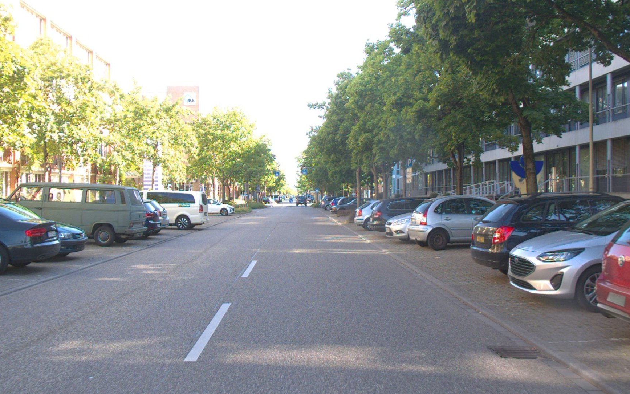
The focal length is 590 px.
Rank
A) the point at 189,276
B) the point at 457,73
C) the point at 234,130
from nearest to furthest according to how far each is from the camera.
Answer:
the point at 189,276 → the point at 457,73 → the point at 234,130

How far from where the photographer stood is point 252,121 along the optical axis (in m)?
58.8

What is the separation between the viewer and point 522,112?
76.0 feet

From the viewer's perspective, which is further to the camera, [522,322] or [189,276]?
[189,276]

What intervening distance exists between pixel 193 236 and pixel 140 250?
219 inches

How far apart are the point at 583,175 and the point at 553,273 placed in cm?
3534

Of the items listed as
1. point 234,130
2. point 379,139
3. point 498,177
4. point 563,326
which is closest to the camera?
point 563,326

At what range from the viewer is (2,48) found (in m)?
19.7

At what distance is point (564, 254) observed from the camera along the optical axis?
7.65m

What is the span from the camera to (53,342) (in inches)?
253

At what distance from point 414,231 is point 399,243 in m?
1.68

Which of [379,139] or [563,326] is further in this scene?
[379,139]

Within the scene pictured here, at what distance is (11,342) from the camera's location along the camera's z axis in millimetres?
6403

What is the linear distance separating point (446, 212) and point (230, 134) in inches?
1624

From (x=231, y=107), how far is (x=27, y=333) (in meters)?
52.1

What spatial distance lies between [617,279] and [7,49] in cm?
1986

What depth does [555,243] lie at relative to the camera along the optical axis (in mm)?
8118

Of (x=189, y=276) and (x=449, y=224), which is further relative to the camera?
(x=449, y=224)

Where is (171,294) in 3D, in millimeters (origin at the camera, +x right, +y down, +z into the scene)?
(-2316, 1503, 9504)

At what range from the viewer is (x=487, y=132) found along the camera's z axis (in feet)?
111

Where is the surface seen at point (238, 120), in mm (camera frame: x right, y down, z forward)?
(-7547, -7137, 57588)

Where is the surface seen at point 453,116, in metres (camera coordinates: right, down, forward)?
(5.48, -3.03, 23.15)

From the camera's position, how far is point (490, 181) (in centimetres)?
5744
